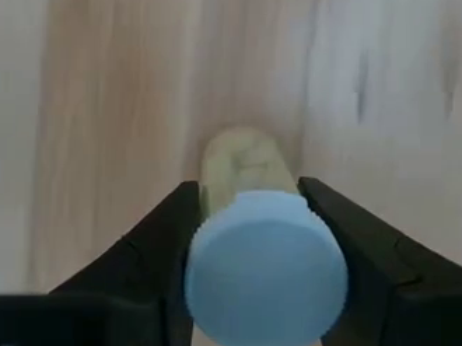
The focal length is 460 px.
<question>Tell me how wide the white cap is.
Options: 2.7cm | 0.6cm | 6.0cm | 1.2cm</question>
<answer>2.7cm</answer>
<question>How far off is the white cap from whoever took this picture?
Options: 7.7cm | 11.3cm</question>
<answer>7.7cm</answer>
